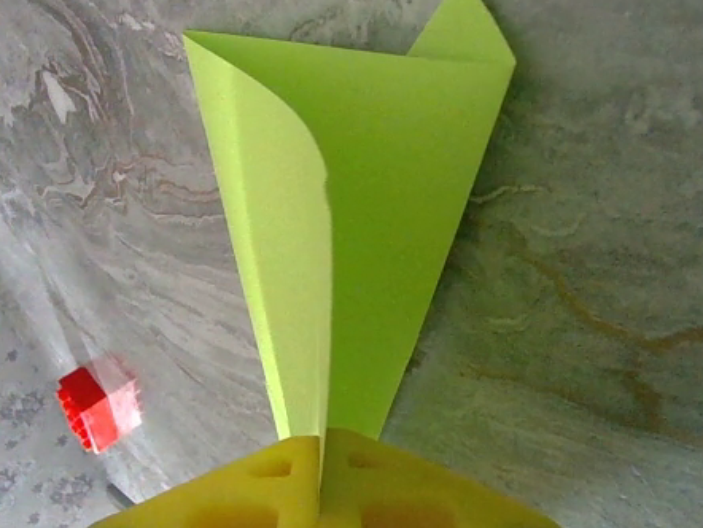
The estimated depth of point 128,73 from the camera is 15 cm.
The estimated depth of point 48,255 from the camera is 33 cm.
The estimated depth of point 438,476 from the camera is 8 cm.
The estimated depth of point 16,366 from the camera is 69 cm.
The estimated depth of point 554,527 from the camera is 7 cm.
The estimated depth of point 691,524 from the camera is 9 cm.
